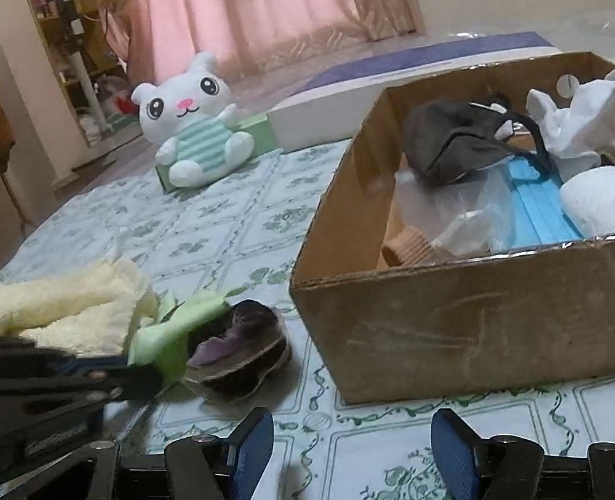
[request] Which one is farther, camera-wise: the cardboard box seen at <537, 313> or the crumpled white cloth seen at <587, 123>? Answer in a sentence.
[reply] The crumpled white cloth sits farther back.
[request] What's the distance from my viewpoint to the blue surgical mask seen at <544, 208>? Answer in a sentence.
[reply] I'd estimate 262 millimeters.
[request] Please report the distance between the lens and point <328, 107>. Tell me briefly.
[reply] Somewhere near 532 millimeters.
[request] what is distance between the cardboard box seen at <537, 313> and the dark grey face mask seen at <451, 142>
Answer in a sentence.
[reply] It comes to 186 millimeters.
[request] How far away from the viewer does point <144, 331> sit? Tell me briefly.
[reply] Depth: 223 millimeters.
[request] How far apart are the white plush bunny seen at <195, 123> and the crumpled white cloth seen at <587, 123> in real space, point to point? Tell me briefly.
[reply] Just about 451 millimeters.
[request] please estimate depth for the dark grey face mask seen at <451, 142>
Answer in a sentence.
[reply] It's 302 millimeters away.
